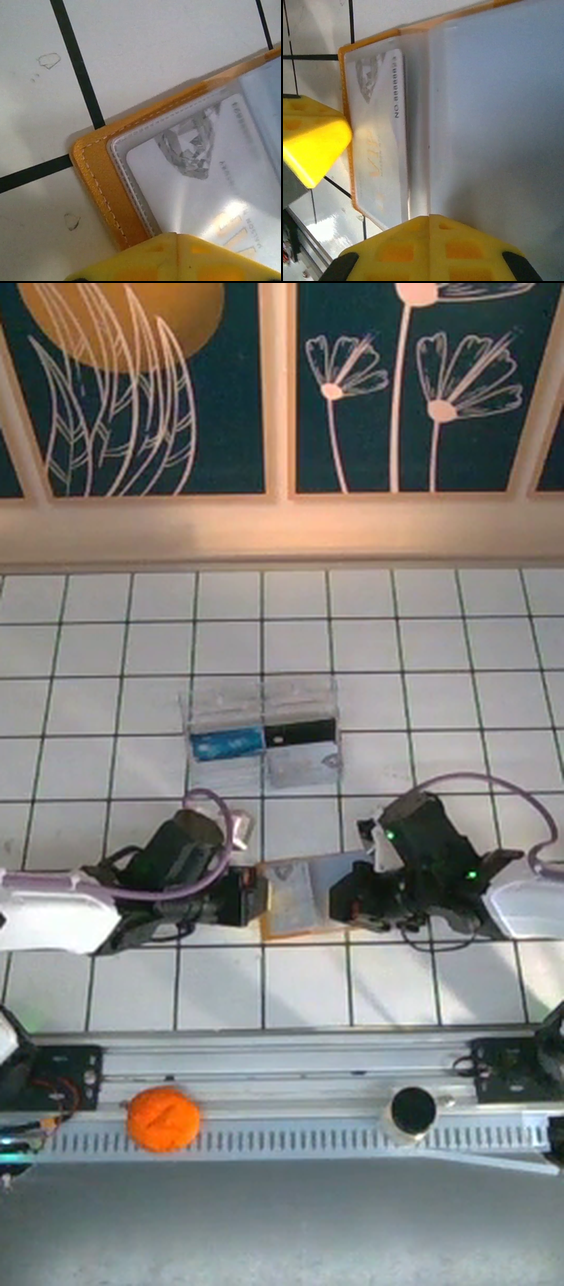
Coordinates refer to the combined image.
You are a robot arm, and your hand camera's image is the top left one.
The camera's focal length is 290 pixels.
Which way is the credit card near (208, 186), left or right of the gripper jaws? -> right
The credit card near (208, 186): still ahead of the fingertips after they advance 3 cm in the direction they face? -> no
